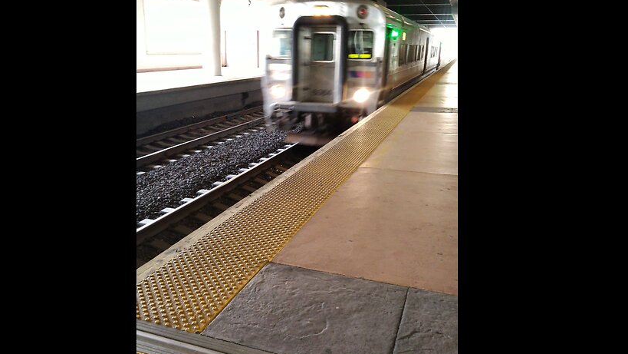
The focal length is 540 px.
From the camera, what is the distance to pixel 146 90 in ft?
35.6

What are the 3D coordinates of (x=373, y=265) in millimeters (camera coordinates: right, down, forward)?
(363, 535, 3299)

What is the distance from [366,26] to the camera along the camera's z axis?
10179 mm

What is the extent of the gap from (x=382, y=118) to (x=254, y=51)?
48.7ft

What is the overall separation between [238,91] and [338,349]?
42.1ft

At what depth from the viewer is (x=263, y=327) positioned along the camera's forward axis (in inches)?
100

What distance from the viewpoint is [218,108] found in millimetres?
13647

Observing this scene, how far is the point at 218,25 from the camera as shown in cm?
1617

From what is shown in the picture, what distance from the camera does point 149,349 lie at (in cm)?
231

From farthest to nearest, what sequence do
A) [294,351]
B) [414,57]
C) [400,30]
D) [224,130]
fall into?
1. [414,57]
2. [400,30]
3. [224,130]
4. [294,351]

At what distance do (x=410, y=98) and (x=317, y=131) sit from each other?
10.7 feet

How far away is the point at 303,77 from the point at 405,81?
4.85m

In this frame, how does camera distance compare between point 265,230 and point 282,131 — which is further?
point 282,131

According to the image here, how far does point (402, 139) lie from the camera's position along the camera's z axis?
7.47m

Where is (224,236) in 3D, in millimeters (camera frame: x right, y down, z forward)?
(-598, 399, 3598)

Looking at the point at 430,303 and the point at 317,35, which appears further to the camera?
the point at 317,35

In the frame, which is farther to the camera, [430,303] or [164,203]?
[164,203]

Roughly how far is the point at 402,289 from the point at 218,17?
47.9 ft

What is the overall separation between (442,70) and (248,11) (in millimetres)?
10928

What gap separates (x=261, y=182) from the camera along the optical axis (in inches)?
276

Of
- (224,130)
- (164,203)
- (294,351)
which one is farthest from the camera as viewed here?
(224,130)

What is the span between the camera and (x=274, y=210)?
425 centimetres

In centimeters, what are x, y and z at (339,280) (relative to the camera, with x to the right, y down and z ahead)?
(14, 58, 305)
